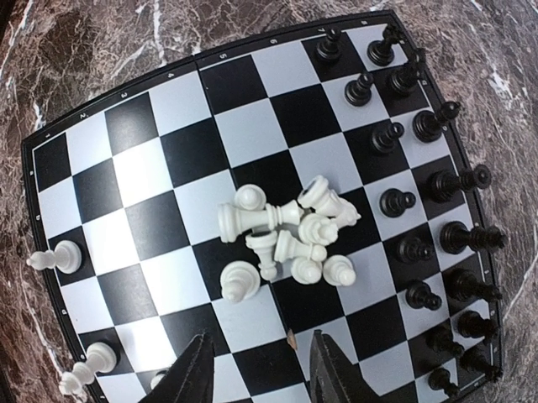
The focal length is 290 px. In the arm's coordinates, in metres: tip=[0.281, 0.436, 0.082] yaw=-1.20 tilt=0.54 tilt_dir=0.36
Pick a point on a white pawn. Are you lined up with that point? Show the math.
White pawn: pixel (65, 256)
Going straight down, the gripper lands at: (262, 310)
Error right in the image: about -0.112 m
Error up in the image: about 0.026 m
Image right, in the arm's axes = (cos(yaw), sin(yaw)) = (cos(-1.20), sin(-1.20)) = (0.362, -0.932)
Image up, in the arm's axes = (-sin(yaw), cos(yaw)) = (0.932, 0.362)
Move = error right * image right + error up * image up = -0.112 * (0.362, -0.932) + 0.026 * (0.932, 0.362) = (-0.016, 0.114) m
New position = tip + move = (0.281, 0.436) + (-0.016, 0.114) = (0.265, 0.550) m
Length of the move = sqrt((-0.016)^2 + 0.114^2) = 0.115 m
Lined up (within 0.02 m)? 0.115 >= 0.02, so no
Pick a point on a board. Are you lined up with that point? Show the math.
Board: pixel (129, 175)
Going straight down, the gripper lands at: (262, 310)
Error right in the image: about -0.074 m
Error up in the image: about 0.073 m
Image right, in the arm's axes = (cos(yaw), sin(yaw)) = (cos(-1.20), sin(-1.20)) = (0.362, -0.932)
Image up, in the arm's axes = (-sin(yaw), cos(yaw)) = (0.932, 0.362)
Move = error right * image right + error up * image up = -0.074 * (0.362, -0.932) + 0.073 * (0.932, 0.362) = (0.041, 0.095) m
New position = tip + move = (0.281, 0.436) + (0.041, 0.095) = (0.322, 0.531) m
Length of the move = sqrt(0.041^2 + 0.095^2) = 0.103 m
Lined up (within 0.02 m)? 0.103 >= 0.02, so no
